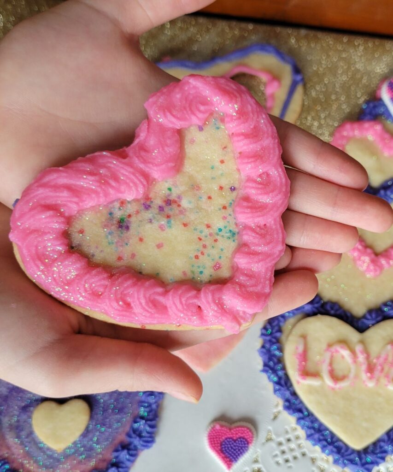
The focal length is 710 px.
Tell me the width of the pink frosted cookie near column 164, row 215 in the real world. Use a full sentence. A gripper closing on the pink frosted cookie near column 164, row 215 needs an opening of about 92 millimeters.
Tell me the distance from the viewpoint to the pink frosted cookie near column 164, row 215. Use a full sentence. In camera coordinates, the pink frosted cookie near column 164, row 215 has a depth of 241 millimeters.
